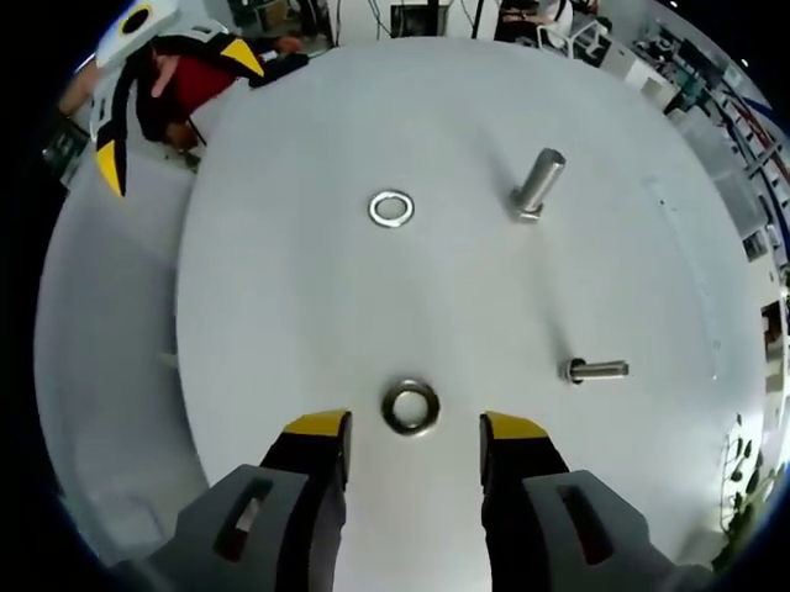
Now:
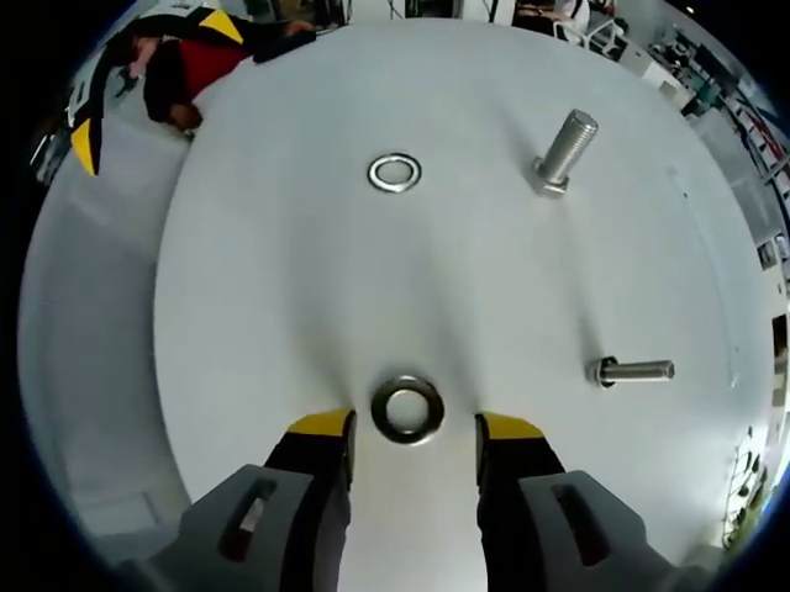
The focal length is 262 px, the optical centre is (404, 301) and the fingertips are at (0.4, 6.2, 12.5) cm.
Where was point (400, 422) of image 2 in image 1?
[405, 418]
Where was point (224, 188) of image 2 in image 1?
[236, 215]
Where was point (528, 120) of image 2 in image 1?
[507, 148]
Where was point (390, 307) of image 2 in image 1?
[391, 325]
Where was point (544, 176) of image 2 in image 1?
[520, 205]
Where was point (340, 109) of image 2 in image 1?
[337, 142]
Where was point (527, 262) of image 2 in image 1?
[505, 282]
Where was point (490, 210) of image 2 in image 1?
[473, 239]
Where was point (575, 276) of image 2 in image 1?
[548, 292]
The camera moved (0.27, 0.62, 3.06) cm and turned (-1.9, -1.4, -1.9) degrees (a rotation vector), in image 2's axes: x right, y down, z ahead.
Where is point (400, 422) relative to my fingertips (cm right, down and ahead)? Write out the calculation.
In image 1: (405, 418)
Lens distortion: small
With the camera's turn undone = (405, 418) rotated by (1.9, 1.4, 1.9) degrees = (408, 408)
Parallax in y = 408 - 422 = -14 px
Pixels from centre = 408 - 301 = 107 px
Depth = (focal length · move down - pixels from centre · move ahead) / parallax = (262 · 0.62 - 107 · 3.06) / (-14) = (162.44 - 327.42) / (-14) = -164.98 / (-14) = 11.8 cm
Right of the camera ≈ -0.2 cm
Down from the camera ≈ 5.9 cm
From the fingertips = (right, down, depth) - fingertips = (-0.2, 5.9, 11.8) - (0.4, 6.2, 12.5) = (-0.6, -0.3, -0.7) cm
If I closed now, would that point be between the fingertips? yes
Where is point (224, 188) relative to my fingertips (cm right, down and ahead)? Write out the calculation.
In image 1: (236, 215)
Lens distortion: too large to triangulate
Estimated depth ≈ 16.0 cm
Right of the camera ≈ -14.6 cm
Down from the camera ≈ -9.1 cm
From the fingertips = (right, down, depth) - fingertips = (-14.6, -9.1, 16.0) - (0.4, 6.2, 12.5) = (-15.0, -15.3, 3.5) cm
If I closed now, would that point be between the fingertips? no
